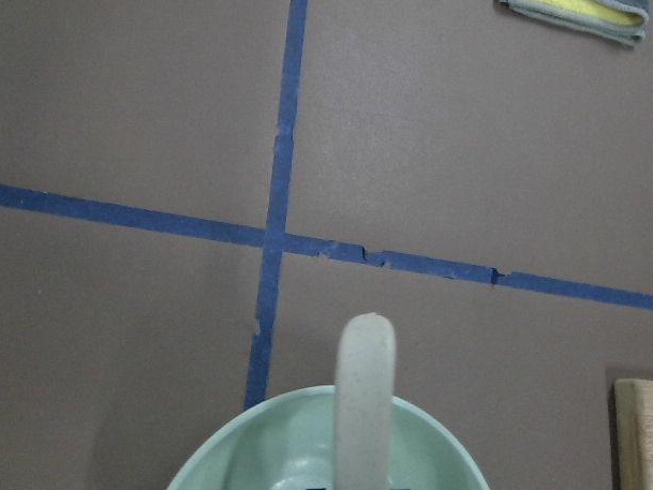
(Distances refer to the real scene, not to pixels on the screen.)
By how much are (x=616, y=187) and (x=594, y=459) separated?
0.168 meters

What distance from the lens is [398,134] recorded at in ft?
0.934

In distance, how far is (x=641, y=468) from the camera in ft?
0.859

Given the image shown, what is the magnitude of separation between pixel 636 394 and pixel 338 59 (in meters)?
0.249

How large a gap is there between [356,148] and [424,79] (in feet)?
0.217

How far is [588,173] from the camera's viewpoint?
0.319 metres

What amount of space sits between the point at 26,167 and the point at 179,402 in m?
0.126

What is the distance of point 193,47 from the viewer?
0.857ft

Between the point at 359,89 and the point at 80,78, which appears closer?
the point at 80,78

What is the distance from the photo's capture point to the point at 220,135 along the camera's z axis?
10.00 inches

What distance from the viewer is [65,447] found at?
203 mm

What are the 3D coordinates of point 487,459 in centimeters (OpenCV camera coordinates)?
(8.2, 11.0, 25.3)

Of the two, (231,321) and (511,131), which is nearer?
(231,321)

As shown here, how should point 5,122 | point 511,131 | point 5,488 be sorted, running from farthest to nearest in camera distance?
point 511,131
point 5,122
point 5,488

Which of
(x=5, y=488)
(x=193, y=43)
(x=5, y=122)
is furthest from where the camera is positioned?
(x=193, y=43)

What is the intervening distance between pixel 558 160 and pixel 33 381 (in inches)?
12.14

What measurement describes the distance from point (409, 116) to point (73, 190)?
18.1cm

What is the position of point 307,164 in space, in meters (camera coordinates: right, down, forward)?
(-0.010, -0.042, 0.264)

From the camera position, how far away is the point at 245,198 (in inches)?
9.83

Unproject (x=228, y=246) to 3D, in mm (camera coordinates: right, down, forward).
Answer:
(-47, 1, 242)

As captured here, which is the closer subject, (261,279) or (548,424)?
(261,279)

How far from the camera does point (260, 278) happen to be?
0.242m

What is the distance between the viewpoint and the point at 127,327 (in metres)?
0.220
